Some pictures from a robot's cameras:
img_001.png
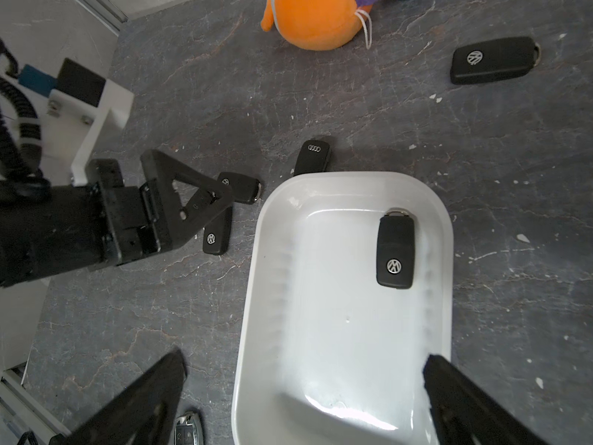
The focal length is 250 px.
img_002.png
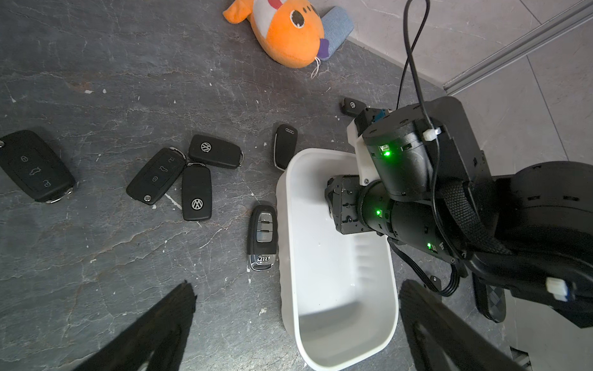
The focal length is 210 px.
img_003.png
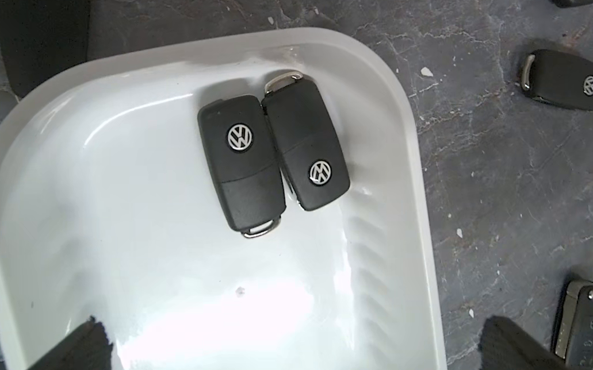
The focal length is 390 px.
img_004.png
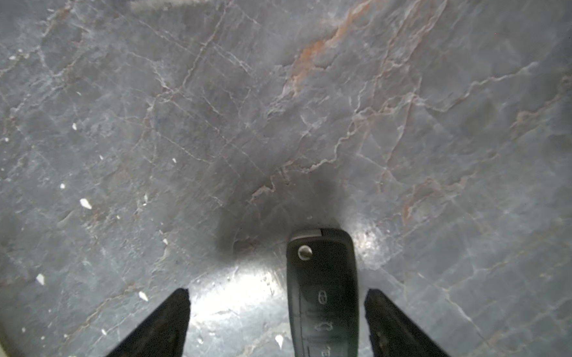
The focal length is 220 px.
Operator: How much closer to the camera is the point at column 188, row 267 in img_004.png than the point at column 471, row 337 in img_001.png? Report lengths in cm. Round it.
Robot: 9 cm.
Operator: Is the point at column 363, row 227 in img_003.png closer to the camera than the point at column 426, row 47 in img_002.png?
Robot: Yes.
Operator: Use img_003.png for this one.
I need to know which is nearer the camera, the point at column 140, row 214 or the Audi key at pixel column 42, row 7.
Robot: The Audi key at pixel column 42, row 7.
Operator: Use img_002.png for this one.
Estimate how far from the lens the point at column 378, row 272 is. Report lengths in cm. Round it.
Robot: 34 cm.
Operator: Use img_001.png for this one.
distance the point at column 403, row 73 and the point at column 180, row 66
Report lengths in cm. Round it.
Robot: 38 cm.
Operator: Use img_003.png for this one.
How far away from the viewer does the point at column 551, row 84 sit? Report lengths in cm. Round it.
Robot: 26 cm.
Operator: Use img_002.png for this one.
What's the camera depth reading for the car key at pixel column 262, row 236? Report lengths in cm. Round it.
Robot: 29 cm.
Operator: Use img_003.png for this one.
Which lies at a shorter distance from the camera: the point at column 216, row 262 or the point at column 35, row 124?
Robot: The point at column 35, row 124.
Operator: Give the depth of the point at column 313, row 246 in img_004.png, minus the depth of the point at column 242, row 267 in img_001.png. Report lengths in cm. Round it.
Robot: -22 cm.
